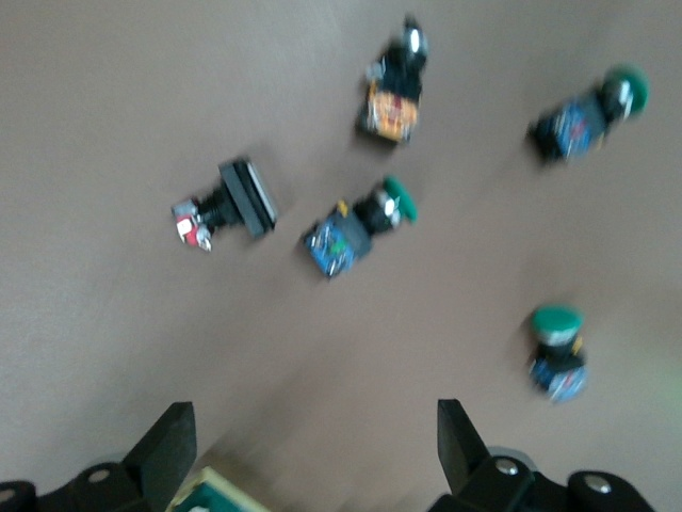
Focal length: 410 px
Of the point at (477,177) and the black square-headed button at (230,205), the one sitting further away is the point at (477,177).
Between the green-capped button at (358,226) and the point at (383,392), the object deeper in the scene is the point at (383,392).
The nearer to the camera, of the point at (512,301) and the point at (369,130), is the point at (369,130).
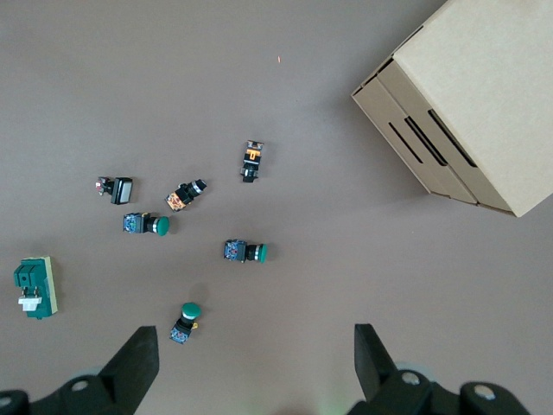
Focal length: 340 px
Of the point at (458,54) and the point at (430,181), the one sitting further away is the point at (430,181).
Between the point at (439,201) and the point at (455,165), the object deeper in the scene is the point at (439,201).
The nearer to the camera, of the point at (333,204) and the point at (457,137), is the point at (457,137).
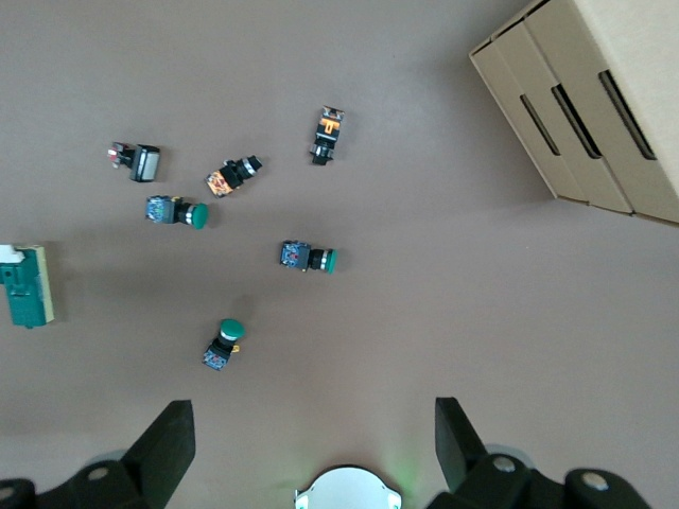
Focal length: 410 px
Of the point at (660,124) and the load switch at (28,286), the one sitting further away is the load switch at (28,286).
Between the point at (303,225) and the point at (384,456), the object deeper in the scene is the point at (384,456).
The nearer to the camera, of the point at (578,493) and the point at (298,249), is the point at (578,493).
